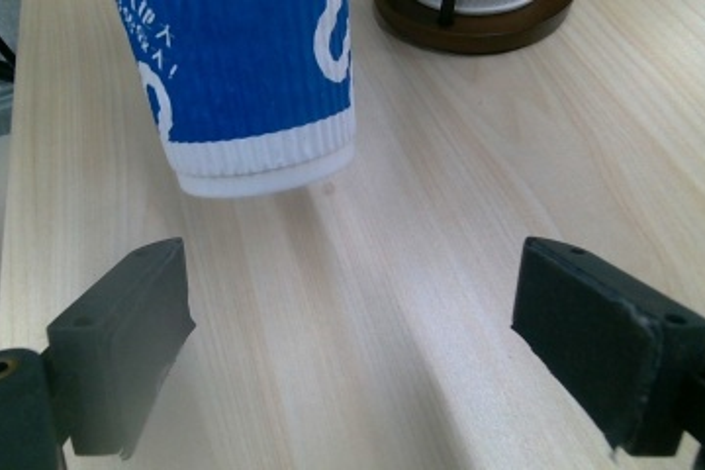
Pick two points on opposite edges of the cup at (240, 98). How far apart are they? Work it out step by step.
Actual size ~ 5.2 cm
Opposite edges: (149, 98), (351, 98)
Size in the image = 351 - 149 = 202 px
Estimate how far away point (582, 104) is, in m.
0.20
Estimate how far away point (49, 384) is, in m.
0.07
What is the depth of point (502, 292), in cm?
16.1
